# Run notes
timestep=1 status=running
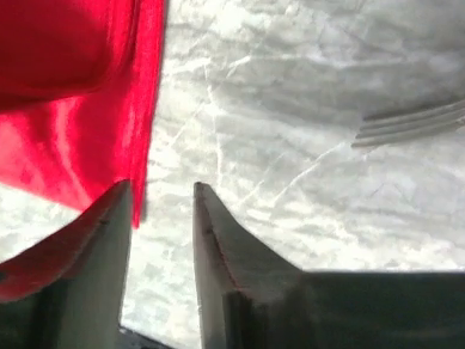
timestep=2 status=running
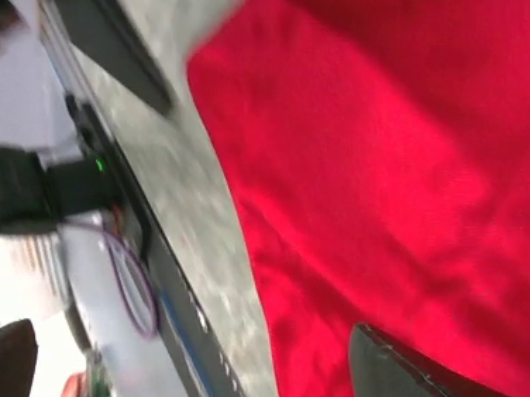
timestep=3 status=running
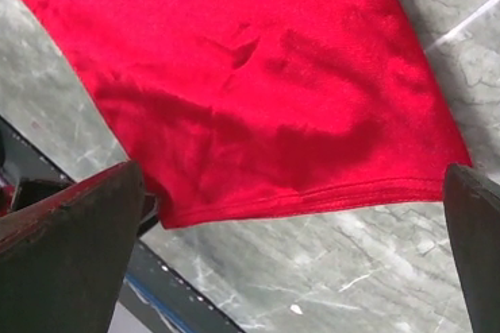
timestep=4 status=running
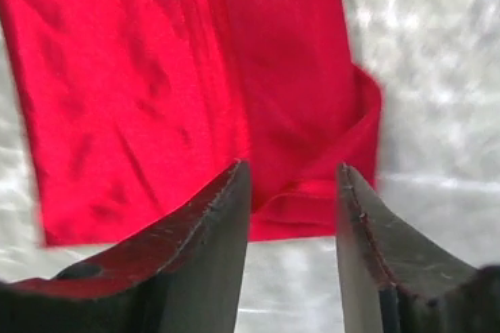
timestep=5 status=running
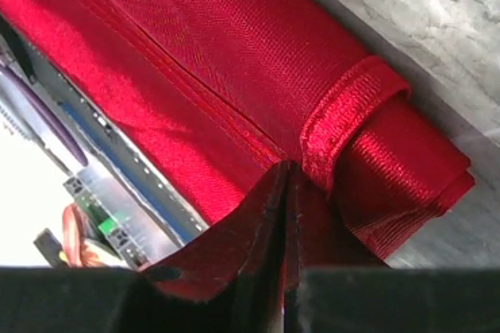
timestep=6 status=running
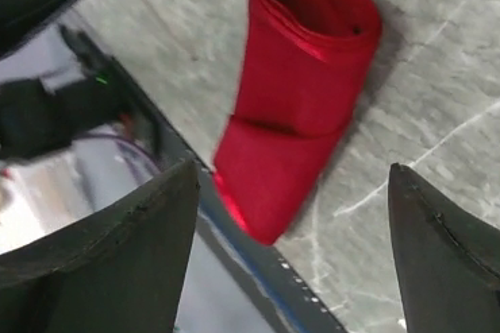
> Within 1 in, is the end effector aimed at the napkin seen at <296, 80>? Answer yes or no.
No
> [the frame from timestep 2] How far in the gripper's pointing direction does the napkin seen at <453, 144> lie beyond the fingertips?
Around 2.9 in
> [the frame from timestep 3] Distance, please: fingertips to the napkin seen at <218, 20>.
Around 5.0 in
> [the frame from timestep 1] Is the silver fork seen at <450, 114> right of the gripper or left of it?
Right
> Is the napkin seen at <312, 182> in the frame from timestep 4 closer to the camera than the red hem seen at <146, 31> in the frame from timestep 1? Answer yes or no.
No
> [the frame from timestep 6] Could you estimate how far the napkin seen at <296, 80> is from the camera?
Around 11.8 in
